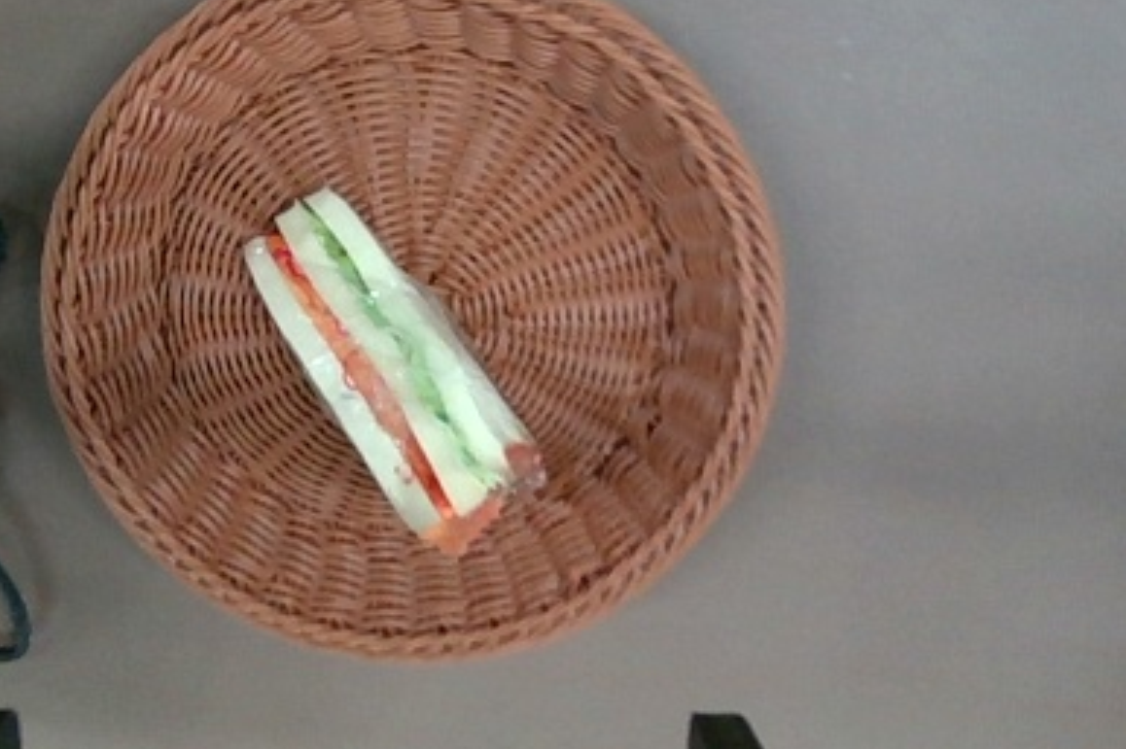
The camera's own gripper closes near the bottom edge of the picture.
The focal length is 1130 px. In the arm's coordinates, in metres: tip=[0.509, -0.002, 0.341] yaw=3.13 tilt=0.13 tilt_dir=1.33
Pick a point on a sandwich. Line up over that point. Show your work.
Sandwich: at (386, 368)
Where the gripper would land: (433, 283)
Gap right in the image ≈ -0.016 m
Gap up in the image ≈ -0.022 m
Image right, in the arm's axes = (cos(yaw), sin(yaw)) = (cos(3.13), sin(3.13)) = (-1.000, 0.012)
Image up, in the arm's axes = (-sin(yaw), cos(yaw)) = (-0.012, -1.000)
Move = gap right · image right + gap up · image up = -0.016 · (-1.000, 0.012) + (-0.022) · (-0.012, -1.000) = (0.016, 0.022) m
Goal = tip + move = (0.509, -0.002) + (0.016, 0.022) = (0.525, 0.020) m
Length of the move = √(0.016² + 0.022²) = 0.027 m
Already lined up (within 0.02 m)? 0.027 ≥ 0.02, so no
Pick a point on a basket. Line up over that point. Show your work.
Basket: at (616, 173)
Where the gripper would land: (433, 283)
Gap right in the image ≈ 0.075 m
Gap up in the image ≈ 0.038 m
Image right, in the arm's axes = (cos(yaw), sin(yaw)) = (cos(3.13), sin(3.13)) = (-1.000, 0.012)
Image up, in the arm's axes = (-sin(yaw), cos(yaw)) = (-0.012, -1.000)
Move = gap right · image right + gap up · image up = 0.075 · (-1.000, 0.012) + 0.038 · (-0.012, -1.000) = (-0.075, -0.037) m
Goal = tip + move = (0.509, -0.002) + (-0.075, -0.037) = (0.434, -0.039) m
Length of the move = √((-0.075)² + (-0.037)²) = 0.084 m
Already lined up (within 0.02 m)? 0.084 ≥ 0.02, so no
